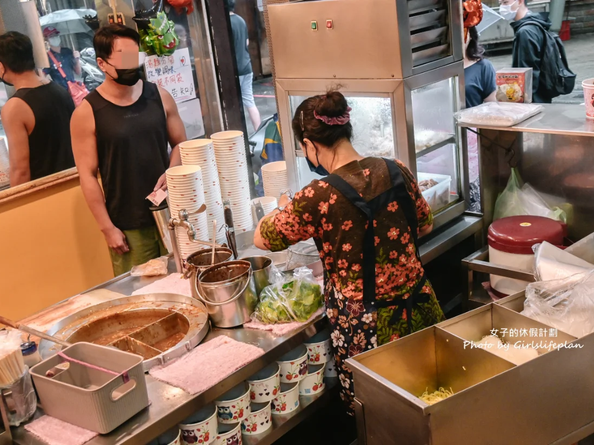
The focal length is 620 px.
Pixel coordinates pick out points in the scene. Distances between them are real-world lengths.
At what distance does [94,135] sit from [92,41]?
2.69 ft

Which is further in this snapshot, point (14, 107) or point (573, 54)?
point (573, 54)

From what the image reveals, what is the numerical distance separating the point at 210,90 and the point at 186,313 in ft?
8.33

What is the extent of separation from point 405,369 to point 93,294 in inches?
50.4

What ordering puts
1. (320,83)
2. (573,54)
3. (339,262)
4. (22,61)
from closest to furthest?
(339,262) < (320,83) < (22,61) < (573,54)

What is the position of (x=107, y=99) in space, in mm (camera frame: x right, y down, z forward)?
(-967, -629, 3171)

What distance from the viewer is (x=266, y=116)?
5720mm

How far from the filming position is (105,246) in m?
3.97

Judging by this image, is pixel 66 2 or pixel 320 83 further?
pixel 66 2

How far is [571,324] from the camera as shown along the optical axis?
211 cm

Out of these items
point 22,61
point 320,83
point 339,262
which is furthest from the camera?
point 22,61

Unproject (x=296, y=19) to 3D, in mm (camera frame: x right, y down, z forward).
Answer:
(-2, -876, 2674)

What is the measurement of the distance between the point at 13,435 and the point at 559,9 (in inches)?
393

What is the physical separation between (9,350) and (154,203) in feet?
3.66

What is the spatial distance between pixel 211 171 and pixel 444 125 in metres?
1.14

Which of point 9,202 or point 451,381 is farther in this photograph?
point 9,202

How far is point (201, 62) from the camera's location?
436 cm

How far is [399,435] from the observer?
182 centimetres

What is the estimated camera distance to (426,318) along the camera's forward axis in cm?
220

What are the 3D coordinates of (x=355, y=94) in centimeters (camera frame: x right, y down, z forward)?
(25, -55, 263)

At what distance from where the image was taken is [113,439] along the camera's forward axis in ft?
5.34

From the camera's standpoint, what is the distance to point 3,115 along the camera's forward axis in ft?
11.0

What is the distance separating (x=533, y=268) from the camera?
257 cm
